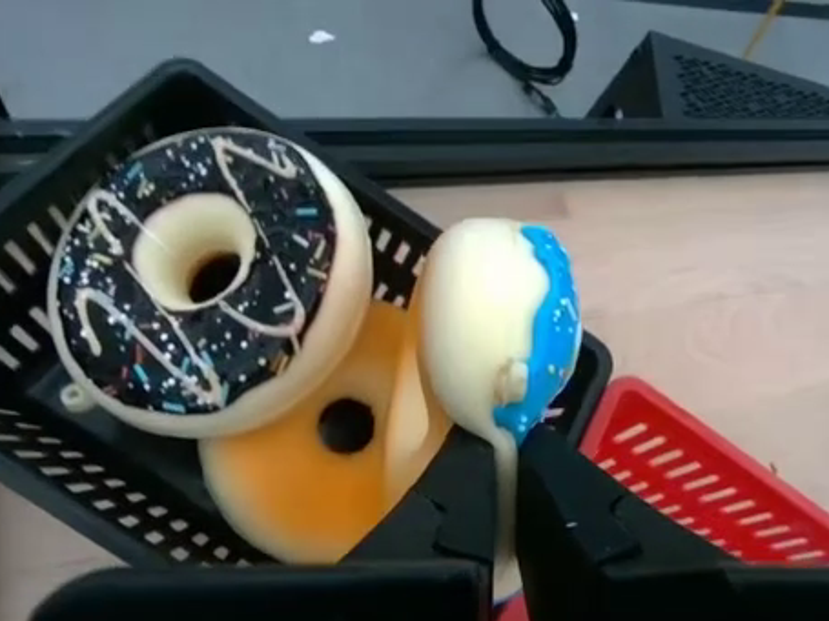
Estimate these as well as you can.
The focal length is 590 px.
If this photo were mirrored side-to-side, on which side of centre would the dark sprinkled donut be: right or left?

right

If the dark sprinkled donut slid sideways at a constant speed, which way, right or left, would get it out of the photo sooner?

left

